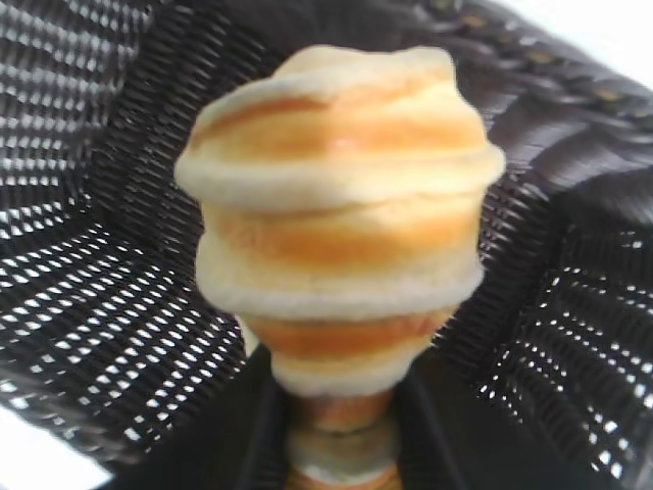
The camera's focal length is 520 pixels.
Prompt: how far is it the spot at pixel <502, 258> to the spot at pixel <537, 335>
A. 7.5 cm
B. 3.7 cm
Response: B

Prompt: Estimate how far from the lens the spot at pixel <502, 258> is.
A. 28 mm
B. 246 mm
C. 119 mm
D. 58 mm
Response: B

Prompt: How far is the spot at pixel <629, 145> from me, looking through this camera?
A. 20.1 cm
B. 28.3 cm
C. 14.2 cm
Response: C

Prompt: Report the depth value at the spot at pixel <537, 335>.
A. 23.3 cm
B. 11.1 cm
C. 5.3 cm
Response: A

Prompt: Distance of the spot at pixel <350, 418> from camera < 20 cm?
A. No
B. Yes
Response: B

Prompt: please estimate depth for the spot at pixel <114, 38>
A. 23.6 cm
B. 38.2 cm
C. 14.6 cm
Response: A

